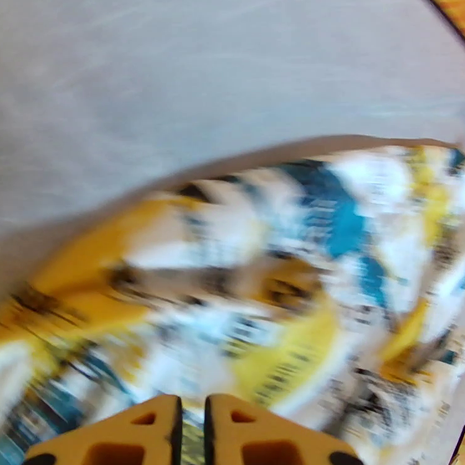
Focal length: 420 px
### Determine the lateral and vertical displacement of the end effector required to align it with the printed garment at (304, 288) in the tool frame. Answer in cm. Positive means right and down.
[+6.6, +4.1]

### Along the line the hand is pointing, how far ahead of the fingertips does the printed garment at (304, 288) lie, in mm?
82

